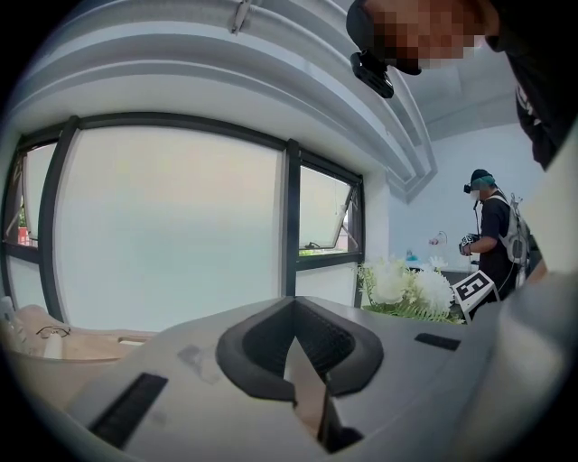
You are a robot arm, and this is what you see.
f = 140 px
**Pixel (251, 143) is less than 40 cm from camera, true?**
No.

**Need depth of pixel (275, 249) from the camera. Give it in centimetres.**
90.9

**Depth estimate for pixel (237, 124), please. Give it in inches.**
27.7

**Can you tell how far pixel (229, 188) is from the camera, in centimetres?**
76.1

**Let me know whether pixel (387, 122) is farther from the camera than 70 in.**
No.

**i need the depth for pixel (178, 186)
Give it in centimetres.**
60.2

